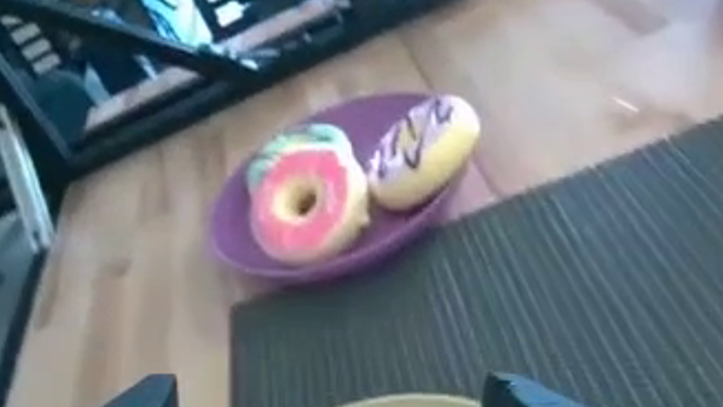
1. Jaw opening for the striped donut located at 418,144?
8.1 cm.
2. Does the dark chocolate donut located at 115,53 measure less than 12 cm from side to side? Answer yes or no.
Dark chocolate donut not visible.
